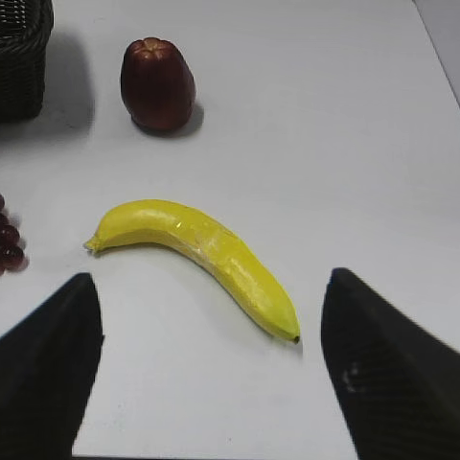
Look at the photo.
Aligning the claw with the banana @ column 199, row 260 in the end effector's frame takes 0.8 centimeters left and 9.3 centimeters down.
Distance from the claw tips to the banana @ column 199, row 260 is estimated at 20.8 centimeters.
